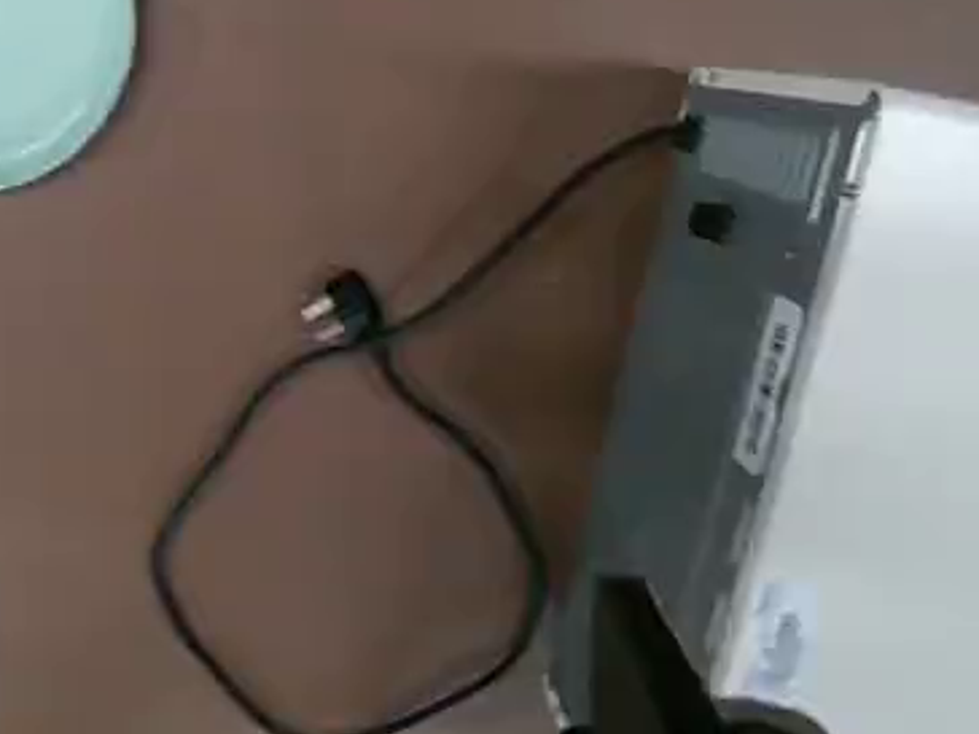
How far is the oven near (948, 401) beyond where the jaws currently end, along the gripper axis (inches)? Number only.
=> 9
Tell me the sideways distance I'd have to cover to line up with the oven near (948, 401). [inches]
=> right by 9
